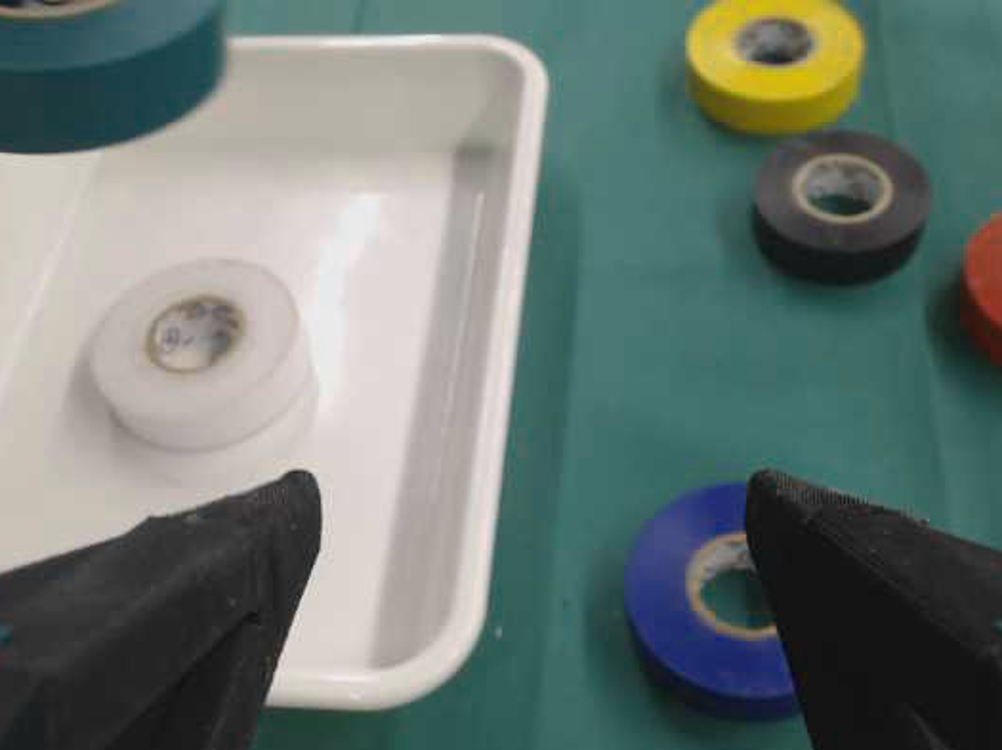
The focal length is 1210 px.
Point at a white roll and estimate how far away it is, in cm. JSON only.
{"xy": [199, 350], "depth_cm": 45.0}
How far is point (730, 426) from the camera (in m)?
0.430
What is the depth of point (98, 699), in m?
0.098
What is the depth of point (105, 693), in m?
0.099
